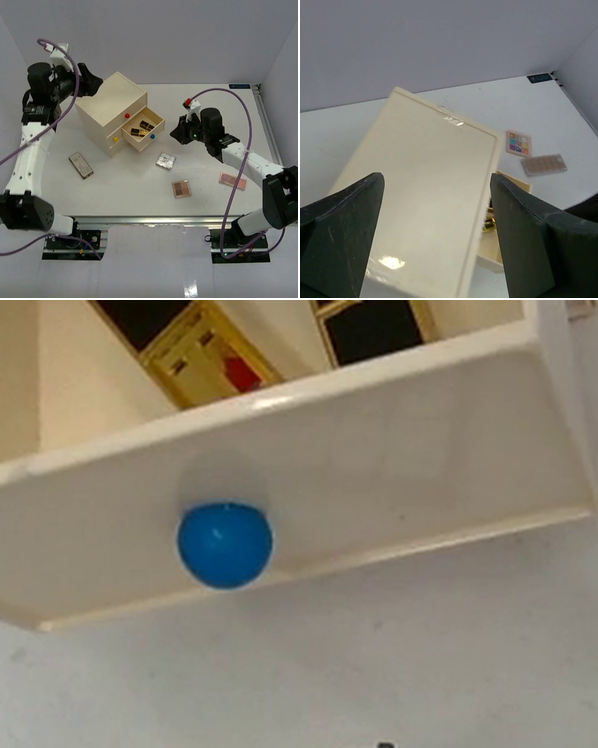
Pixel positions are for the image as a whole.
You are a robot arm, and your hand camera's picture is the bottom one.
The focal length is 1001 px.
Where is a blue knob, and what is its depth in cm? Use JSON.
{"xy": [228, 543], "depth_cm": 19.5}
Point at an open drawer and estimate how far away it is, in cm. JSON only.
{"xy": [365, 461], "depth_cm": 18.3}
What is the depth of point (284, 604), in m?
0.331
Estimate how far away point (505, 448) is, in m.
0.183
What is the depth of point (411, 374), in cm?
15.8
